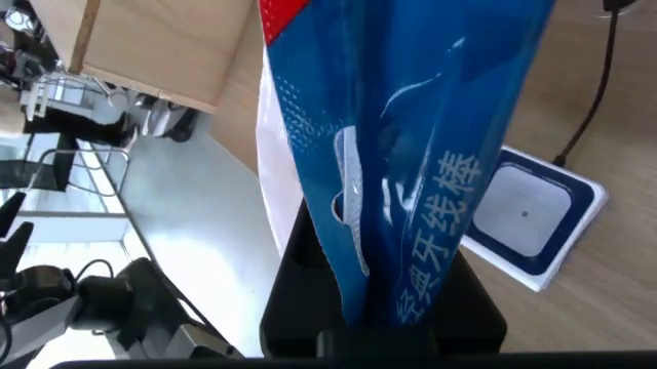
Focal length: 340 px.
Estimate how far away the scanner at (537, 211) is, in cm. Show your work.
Physical size: about 10.0 cm
Endpoints: (510, 275), (557, 166)
Size in the image = sqrt((557 - 510)^2 + (275 - 166)^2) = 119 px
Depth = focal length * physical size / size in the image = 340 * 10.0 / 119 = 28.6 cm
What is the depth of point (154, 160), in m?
2.570
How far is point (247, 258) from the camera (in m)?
1.755
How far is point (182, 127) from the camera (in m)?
2.249
